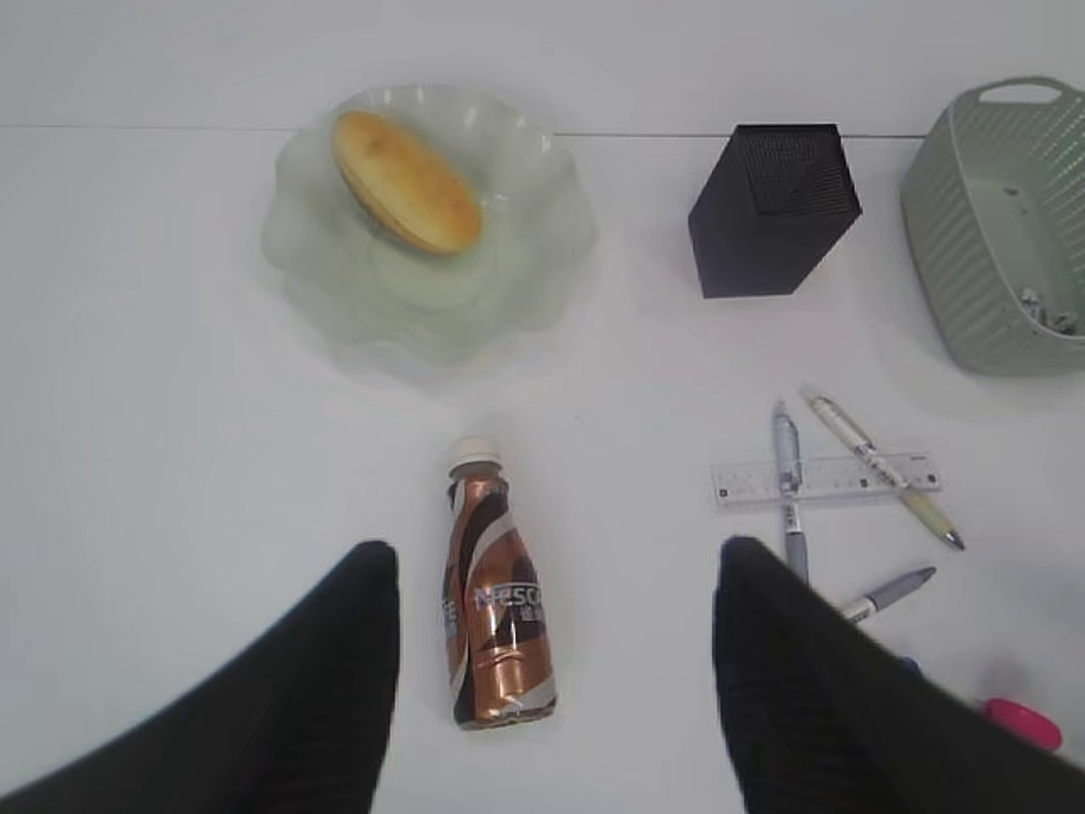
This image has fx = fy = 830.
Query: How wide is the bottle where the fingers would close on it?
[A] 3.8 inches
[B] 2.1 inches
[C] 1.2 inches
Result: [B]
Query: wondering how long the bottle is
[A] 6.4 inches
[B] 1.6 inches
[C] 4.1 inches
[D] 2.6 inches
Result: [A]
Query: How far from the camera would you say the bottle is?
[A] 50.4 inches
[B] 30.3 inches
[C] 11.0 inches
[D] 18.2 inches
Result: [D]
